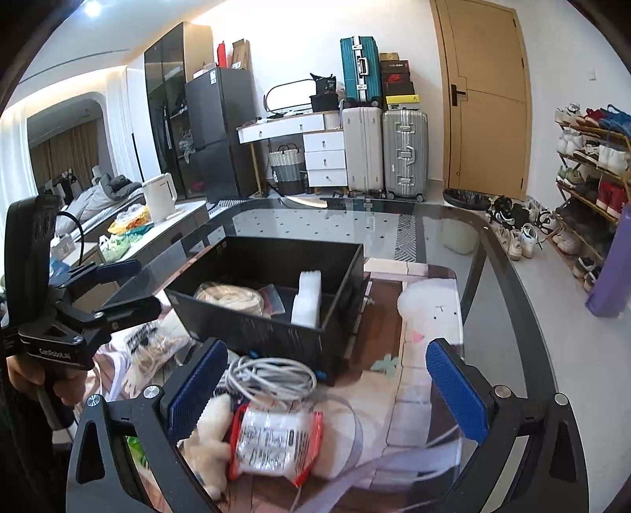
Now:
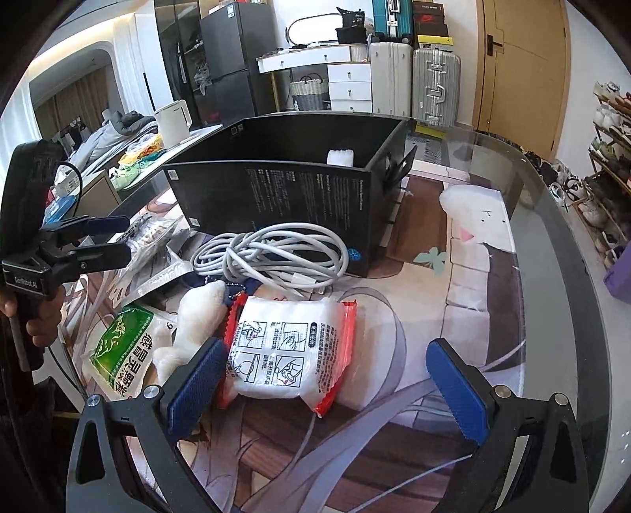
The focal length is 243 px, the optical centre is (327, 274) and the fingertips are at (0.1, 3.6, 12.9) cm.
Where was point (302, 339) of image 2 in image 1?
[284, 440]
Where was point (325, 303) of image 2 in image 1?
[300, 416]
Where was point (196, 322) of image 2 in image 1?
[213, 426]
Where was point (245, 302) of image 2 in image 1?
[245, 410]
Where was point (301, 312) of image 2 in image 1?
[283, 422]
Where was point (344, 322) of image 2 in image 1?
[315, 425]
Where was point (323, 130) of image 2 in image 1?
[296, 250]
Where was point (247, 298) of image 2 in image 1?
[246, 407]
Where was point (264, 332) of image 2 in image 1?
[259, 434]
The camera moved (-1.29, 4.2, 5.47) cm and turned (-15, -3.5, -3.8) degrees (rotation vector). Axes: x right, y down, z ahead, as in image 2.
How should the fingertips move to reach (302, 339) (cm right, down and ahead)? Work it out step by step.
Match in image 1: (284, 440)
Lens distortion: too large to triangulate
Estimated depth ≈ 10.5 cm
Right of the camera = (x - centre x) · depth / focal length = (302 - 327) · 10.5 / 243 = -1.1 cm
Down from the camera = (y - centre y) · depth / focal length = (339 - 274) · 10.5 / 243 = 2.8 cm
From the fingertips = (right, down, depth) - fingertips = (-1.1, 2.8, 10.5) - (0.1, 3.6, 12.9) = (-1.2, -0.8, -2.4) cm
Would the fingertips close on that exact spot? maybe
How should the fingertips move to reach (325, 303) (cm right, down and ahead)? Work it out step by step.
Match in image 1: (300, 416)
Lens distortion: too large to triangulate
Estimated depth ≈ 11.7 cm
Right of the camera = (x - centre x) · depth / focal length = (325 - 327) · 11.7 / 243 = -0.1 cm
Down from the camera = (y - centre y) · depth / focal length = (303 - 274) · 11.7 / 243 = 1.4 cm
From the fingertips = (right, down, depth) - fingertips = (-0.1, 1.4, 11.7) - (0.1, 3.6, 12.9) = (-0.2, -2.2, -1.2) cm
Would the fingertips close on that exact spot? no
